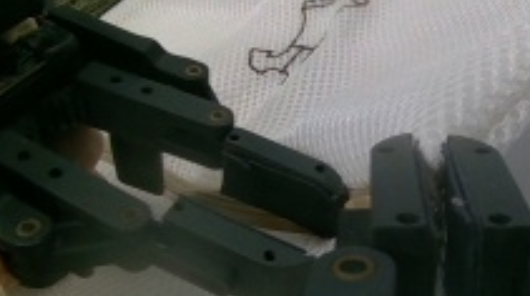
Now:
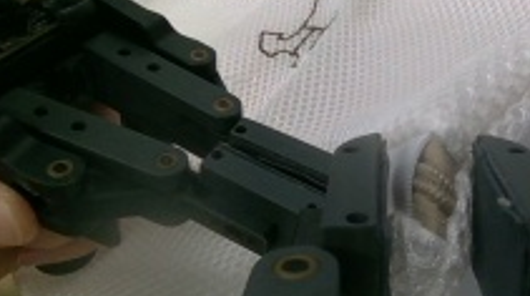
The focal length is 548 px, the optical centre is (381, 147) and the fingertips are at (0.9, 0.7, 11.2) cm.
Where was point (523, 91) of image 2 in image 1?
[506, 109]
